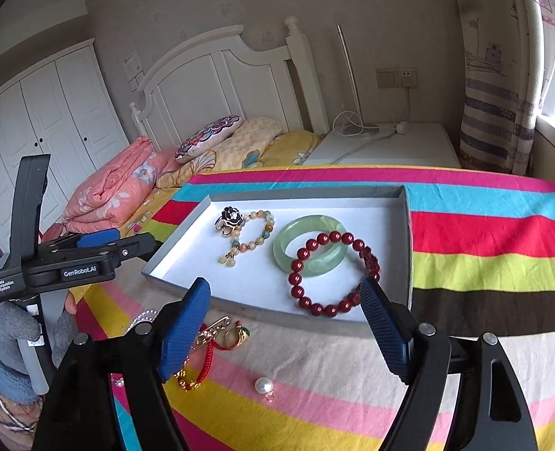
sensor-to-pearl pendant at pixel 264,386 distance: 5.7 inches
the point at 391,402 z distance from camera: 4.5 inches
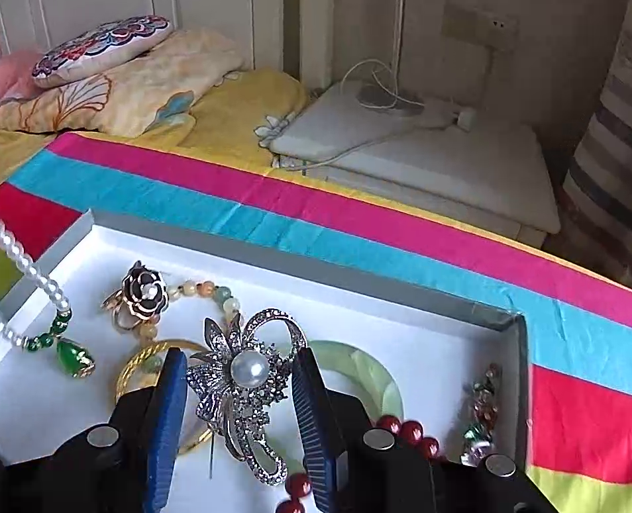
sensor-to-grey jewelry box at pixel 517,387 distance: 7.4 inches
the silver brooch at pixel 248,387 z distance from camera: 5.0 inches
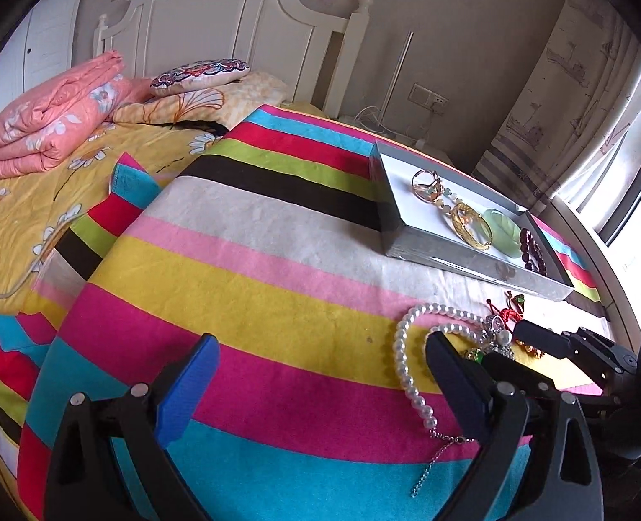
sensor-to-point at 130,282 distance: 5.0 inches
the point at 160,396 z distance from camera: 2.5 inches
